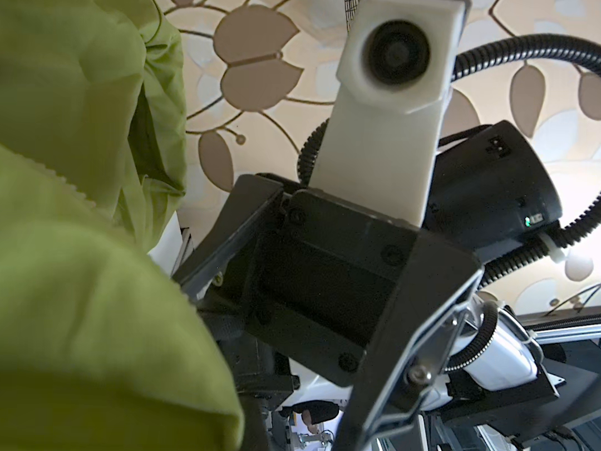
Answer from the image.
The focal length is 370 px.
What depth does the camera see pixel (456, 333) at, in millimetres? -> 144
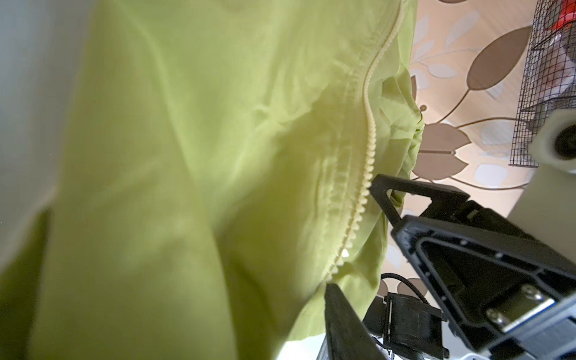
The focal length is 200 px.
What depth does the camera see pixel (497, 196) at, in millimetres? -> 528
